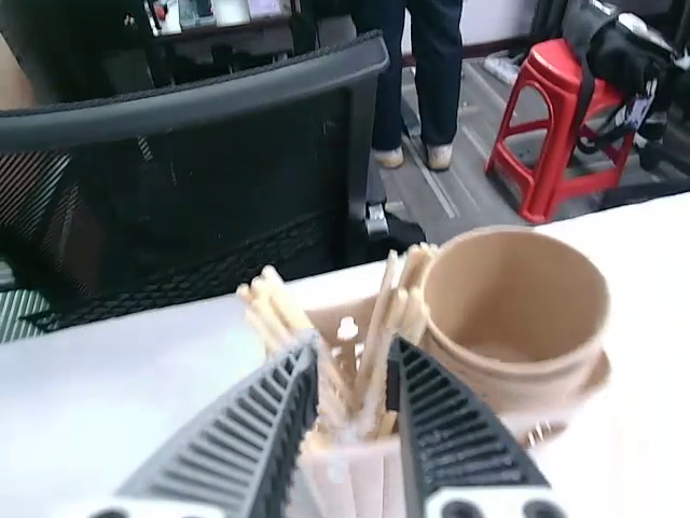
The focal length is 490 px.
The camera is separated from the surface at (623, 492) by 29.7 centimetres.
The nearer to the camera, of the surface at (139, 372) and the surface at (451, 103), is the surface at (139, 372).
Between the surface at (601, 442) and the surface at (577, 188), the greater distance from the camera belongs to the surface at (577, 188).
